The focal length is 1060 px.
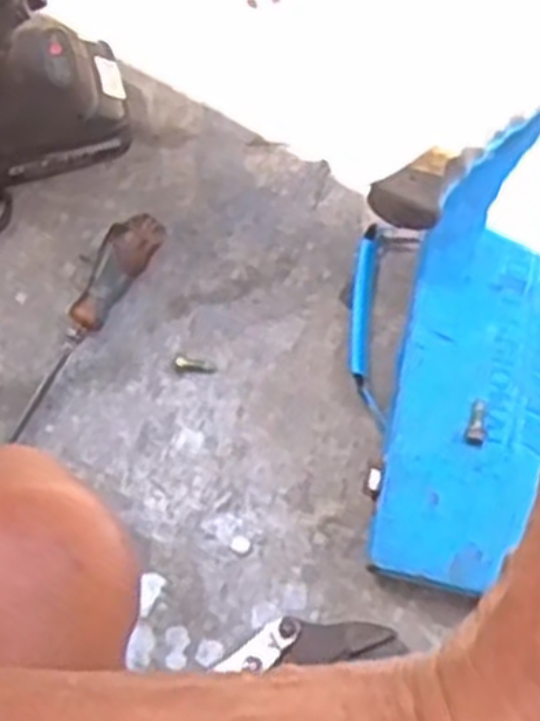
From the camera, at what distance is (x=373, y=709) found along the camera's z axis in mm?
273

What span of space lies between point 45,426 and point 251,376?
13.4 cm

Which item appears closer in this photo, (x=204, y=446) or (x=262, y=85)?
(x=204, y=446)

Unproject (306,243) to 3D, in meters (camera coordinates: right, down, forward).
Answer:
(0.024, -0.079, 0.707)

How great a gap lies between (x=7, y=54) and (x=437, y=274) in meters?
0.29

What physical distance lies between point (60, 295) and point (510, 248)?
0.29 metres

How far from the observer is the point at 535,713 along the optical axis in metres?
0.24

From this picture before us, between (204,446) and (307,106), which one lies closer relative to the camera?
(204,446)

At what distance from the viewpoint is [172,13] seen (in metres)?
0.72

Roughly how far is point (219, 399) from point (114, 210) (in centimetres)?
14.7

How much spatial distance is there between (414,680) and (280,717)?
0.03 meters

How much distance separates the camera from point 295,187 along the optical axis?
2.346 ft

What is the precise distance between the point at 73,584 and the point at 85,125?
1.223ft

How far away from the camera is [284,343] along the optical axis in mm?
688

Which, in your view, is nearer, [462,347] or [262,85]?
[462,347]

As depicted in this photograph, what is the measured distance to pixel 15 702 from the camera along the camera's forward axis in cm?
28.3

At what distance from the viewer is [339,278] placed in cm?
70.0

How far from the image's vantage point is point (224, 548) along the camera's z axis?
0.66m

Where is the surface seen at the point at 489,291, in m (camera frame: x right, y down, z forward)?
(0.132, -0.043, 0.649)

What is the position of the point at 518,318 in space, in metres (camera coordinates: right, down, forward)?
(0.148, -0.026, 0.648)

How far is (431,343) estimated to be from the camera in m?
0.64
